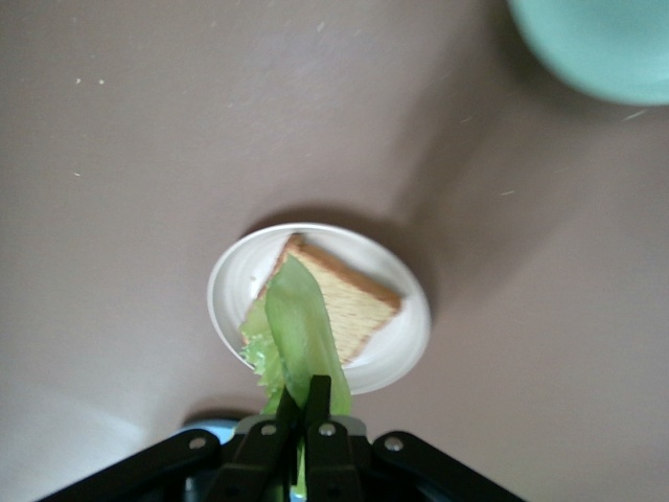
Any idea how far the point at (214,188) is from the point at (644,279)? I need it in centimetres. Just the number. 36
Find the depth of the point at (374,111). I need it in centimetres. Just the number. 28
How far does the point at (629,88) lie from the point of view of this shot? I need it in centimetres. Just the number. 23
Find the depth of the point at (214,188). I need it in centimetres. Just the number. 34
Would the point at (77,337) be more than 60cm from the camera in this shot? no
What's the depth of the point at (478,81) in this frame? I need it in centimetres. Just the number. 26
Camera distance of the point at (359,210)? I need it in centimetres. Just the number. 33
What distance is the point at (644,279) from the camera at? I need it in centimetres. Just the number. 32
